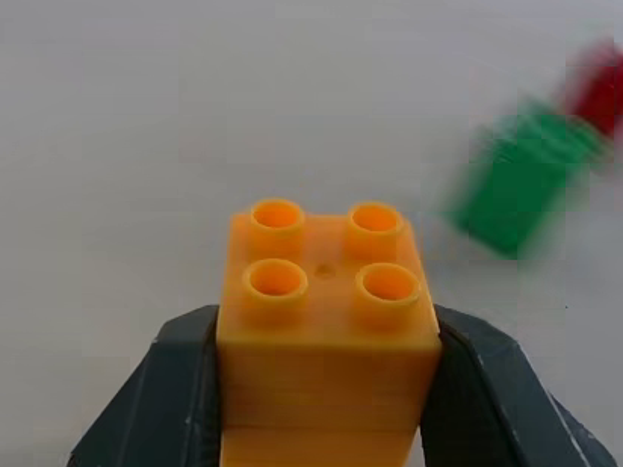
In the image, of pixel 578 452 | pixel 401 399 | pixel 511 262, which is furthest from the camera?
pixel 511 262

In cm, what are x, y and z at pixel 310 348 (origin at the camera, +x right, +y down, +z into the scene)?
(0.0, 1.6, 8.2)

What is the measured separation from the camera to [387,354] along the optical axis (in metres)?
0.082

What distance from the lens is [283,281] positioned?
8.8 centimetres

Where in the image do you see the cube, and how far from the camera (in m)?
(325,361), 0.083 m

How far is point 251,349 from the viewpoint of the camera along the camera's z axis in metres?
0.082

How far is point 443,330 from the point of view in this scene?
85mm

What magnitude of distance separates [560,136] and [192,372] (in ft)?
0.571

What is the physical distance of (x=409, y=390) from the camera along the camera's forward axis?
0.284ft

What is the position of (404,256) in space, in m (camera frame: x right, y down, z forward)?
(0.015, 0.004, 0.096)

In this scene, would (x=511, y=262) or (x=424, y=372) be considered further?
(x=511, y=262)

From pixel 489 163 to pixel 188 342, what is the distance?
0.502ft

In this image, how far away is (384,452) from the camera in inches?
3.70

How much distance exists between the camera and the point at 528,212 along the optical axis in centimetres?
20.4

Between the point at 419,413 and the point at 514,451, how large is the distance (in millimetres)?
28

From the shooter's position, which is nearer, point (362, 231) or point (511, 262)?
point (362, 231)

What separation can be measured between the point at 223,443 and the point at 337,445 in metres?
0.018

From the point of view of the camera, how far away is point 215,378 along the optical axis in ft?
0.270
